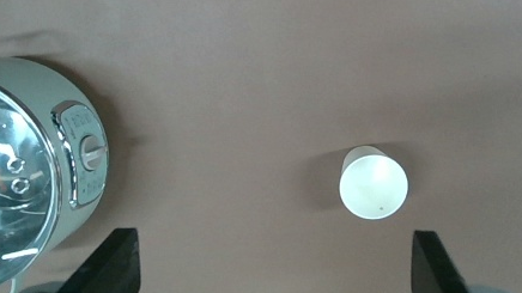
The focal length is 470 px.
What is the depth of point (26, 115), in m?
0.469
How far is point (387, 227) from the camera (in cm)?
62.4
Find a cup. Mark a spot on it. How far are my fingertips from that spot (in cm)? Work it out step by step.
Where the fingertips would meet: at (275, 255), depth ≈ 16.4 cm
Cup: at (374, 182), depth ≈ 53.0 cm
Forward = object depth − fingertip depth = 53.0 − 16.4 = 36.6 cm
Right of the fingertips ≈ 9.0 cm
Down from the fingertips ≈ 5.4 cm
Total distance = √(forward² + right² + down²) = √(36.6² + 9.0² + 5.4²) = 38.1 cm
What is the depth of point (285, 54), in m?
0.598
